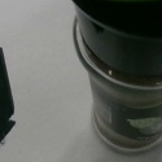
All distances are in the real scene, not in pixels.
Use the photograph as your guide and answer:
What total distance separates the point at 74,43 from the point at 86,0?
12.3 centimetres

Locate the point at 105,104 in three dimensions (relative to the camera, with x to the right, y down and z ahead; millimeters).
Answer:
(9, 8, 97)

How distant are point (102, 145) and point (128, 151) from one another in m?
0.014

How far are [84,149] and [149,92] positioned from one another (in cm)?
7.8

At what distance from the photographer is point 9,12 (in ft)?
0.628

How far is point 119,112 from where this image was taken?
3.77 inches

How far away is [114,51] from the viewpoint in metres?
0.065

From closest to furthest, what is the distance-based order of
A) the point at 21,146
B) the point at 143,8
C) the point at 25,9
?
the point at 143,8, the point at 21,146, the point at 25,9

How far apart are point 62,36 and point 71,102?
45mm

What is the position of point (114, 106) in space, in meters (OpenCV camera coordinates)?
(0.012, 0.009, 0.094)

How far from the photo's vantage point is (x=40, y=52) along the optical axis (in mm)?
175

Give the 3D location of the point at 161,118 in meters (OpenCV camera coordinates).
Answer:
(0.030, 0.014, 0.101)

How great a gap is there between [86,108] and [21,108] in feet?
0.114

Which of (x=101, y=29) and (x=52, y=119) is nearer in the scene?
(x=101, y=29)

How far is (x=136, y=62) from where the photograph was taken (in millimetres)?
67

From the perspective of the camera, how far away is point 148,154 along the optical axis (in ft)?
0.457

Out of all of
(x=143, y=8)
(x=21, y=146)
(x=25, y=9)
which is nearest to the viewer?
(x=143, y=8)

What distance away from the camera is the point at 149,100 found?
0.082 meters

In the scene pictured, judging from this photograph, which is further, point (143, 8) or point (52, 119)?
point (52, 119)

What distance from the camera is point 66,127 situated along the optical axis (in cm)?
15.2

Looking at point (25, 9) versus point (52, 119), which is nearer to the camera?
point (52, 119)

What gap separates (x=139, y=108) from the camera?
0.088m
